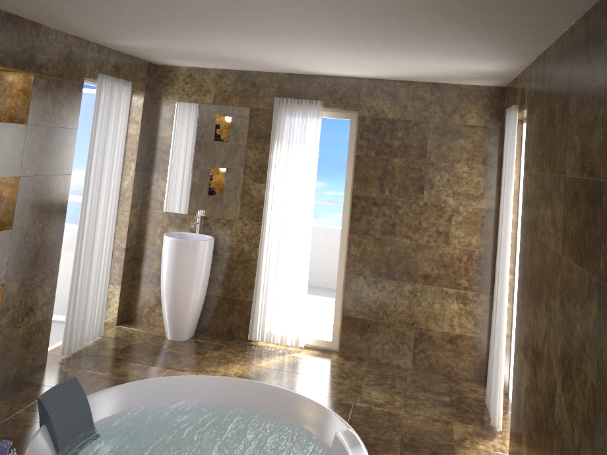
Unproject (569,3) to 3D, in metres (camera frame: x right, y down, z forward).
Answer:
(1.11, -0.91, 2.22)

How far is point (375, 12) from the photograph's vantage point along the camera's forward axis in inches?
104

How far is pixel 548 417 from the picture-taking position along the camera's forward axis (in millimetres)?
2925

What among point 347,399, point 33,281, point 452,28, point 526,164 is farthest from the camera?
point 347,399

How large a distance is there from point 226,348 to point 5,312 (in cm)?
191

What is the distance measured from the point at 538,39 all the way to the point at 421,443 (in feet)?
8.69

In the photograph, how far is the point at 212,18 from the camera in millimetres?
3116

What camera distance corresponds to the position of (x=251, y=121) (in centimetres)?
539

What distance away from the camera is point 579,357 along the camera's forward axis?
2399mm

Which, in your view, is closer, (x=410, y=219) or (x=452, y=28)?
(x=452, y=28)

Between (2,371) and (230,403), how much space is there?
1.58m

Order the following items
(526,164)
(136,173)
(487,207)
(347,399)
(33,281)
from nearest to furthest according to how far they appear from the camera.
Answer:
1. (526,164)
2. (33,281)
3. (347,399)
4. (487,207)
5. (136,173)

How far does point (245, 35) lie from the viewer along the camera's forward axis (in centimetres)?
355

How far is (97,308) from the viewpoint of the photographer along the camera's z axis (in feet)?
17.1

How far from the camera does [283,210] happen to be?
17.7 ft

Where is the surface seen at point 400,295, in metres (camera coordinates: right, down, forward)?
(0.85, 0.57, 5.29)

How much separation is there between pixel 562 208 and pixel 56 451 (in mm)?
2879

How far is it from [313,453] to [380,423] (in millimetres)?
550

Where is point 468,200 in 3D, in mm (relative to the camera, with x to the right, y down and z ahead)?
(1436, -235, 5065)

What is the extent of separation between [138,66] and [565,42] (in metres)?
3.83

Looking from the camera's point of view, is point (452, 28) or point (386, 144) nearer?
point (452, 28)

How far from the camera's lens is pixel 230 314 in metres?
5.64

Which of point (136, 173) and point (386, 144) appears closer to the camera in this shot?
point (386, 144)
